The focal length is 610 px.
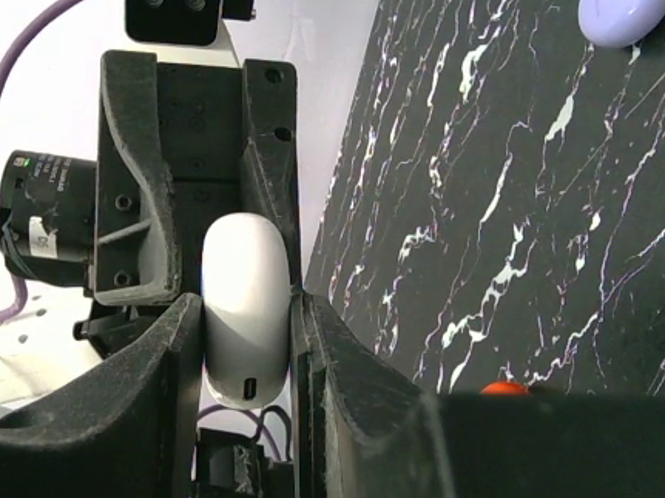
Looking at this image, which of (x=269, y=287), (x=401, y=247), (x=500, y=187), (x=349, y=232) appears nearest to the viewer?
(x=269, y=287)

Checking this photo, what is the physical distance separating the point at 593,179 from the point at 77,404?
0.297 meters

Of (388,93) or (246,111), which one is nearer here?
(246,111)

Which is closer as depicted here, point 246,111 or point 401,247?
point 246,111

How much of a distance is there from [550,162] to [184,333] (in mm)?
292

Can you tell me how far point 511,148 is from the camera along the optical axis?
0.388 m

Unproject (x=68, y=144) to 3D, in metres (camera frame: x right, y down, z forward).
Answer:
(-0.309, -0.123, 0.685)

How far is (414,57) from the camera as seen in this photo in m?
0.554

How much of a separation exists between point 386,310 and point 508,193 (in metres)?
0.184

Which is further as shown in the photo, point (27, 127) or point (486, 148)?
point (27, 127)

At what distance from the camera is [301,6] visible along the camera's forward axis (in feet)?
2.239

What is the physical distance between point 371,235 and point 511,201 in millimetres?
227

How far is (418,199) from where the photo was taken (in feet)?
1.658

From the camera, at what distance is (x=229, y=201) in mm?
231

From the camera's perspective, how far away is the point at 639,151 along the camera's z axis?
0.951ft

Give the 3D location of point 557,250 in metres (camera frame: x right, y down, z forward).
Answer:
(0.120, 0.001, 0.334)

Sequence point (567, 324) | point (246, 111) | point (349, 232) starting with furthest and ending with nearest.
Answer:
1. point (349, 232)
2. point (567, 324)
3. point (246, 111)

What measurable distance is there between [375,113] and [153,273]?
1.539ft

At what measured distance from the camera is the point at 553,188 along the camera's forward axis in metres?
0.345

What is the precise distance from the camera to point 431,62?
52.1 cm

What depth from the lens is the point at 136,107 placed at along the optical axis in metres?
0.204

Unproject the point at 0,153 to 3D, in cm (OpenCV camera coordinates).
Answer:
(-38.5, -11.1, 67.0)

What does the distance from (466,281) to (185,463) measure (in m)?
0.332
